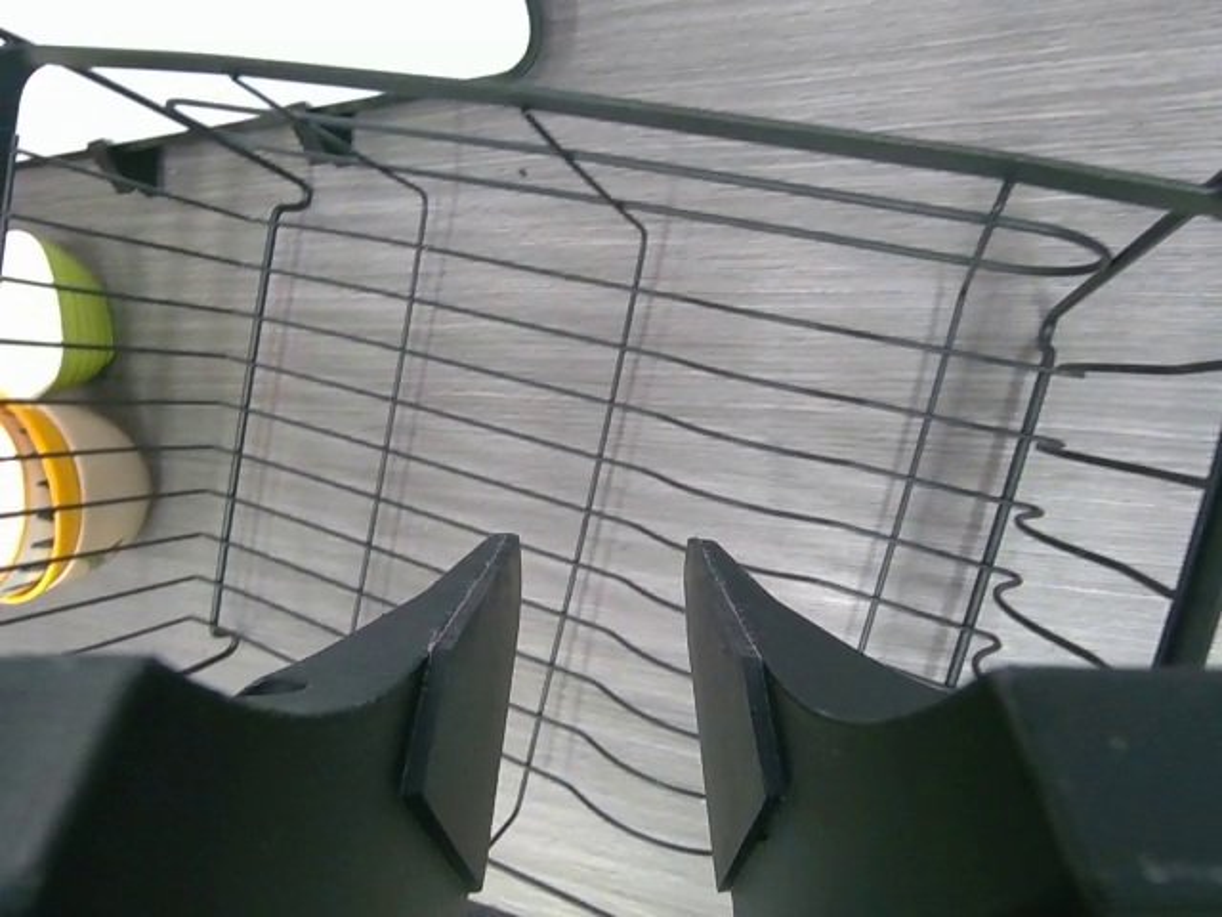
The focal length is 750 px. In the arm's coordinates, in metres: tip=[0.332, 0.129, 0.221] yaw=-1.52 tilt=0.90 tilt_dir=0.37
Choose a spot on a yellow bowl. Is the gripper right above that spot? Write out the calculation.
Yellow bowl: at (58, 463)
Where the gripper would land: (775, 484)
Gap right in the image ≈ -0.366 m
Gap up in the image ≈ 0.006 m
Image right, in the arm's axes = (cos(yaw), sin(yaw)) = (cos(-1.52), sin(-1.52)) = (0.051, -0.999)
Image up, in the arm's axes = (-sin(yaw), cos(yaw)) = (0.999, 0.051)
Move = gap right × image right + gap up × image up = -0.366 × (0.051, -0.999) + 0.006 × (0.999, 0.051) = (-0.013, 0.366) m
Target = tip + move = (0.332, 0.129) + (-0.013, 0.366) = (0.319, 0.495) m
Distance to move = √((-0.013)² + 0.366²) = 0.366 m
Lined up (within 0.02 m)? 0.366 ≥ 0.02, so no
